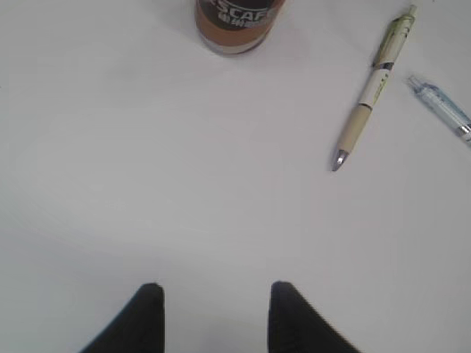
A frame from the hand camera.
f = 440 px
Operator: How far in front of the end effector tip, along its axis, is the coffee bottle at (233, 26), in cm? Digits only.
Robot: 20.5
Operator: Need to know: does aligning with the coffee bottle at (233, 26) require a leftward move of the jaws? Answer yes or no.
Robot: No
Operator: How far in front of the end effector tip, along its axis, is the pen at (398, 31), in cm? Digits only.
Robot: 26.3
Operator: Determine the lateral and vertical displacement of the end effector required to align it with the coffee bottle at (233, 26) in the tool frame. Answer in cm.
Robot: 1.2 to the right, then 7.5 up
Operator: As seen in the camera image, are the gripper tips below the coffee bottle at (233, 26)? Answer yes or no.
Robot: Yes
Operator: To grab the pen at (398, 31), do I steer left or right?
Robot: right
